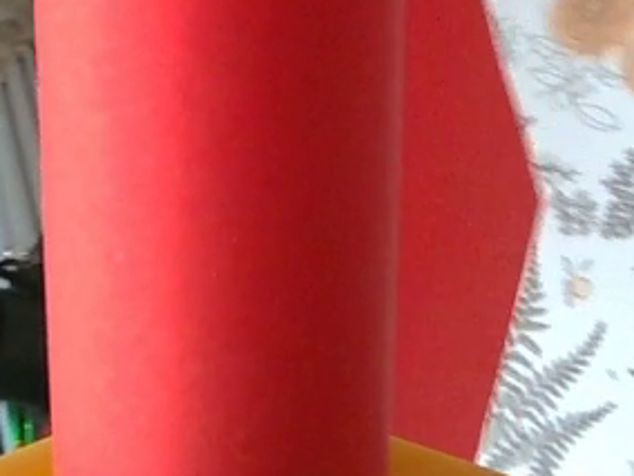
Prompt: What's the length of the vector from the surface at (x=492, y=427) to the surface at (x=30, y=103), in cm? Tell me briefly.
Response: Measured in 3D, the distance from the surface at (x=492, y=427) to the surface at (x=30, y=103) is 50.0 cm.

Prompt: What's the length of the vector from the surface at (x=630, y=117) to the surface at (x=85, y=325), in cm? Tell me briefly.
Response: Measured in 3D, the distance from the surface at (x=630, y=117) to the surface at (x=85, y=325) is 33.5 cm.

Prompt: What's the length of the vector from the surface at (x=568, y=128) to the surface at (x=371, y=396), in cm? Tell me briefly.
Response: Measured in 3D, the distance from the surface at (x=568, y=128) to the surface at (x=371, y=396) is 33.5 cm.

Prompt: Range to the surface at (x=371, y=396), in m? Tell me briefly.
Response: The surface at (x=371, y=396) lies at roughly 0.051 m from the camera.

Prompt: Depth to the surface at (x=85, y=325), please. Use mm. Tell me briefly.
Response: In this image, the depth of the surface at (x=85, y=325) is roughly 47 mm.

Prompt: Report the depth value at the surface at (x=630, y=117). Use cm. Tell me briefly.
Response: The surface at (x=630, y=117) is at a depth of 35.0 cm.

